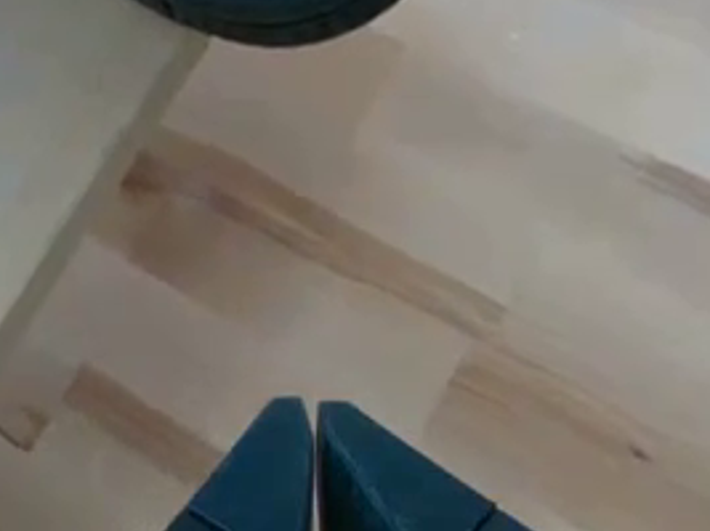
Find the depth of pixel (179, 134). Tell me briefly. Close to 0.361 metres.
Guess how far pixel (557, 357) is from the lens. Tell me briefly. 0.324 metres or so.
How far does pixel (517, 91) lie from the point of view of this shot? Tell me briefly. 0.349 metres from the camera.
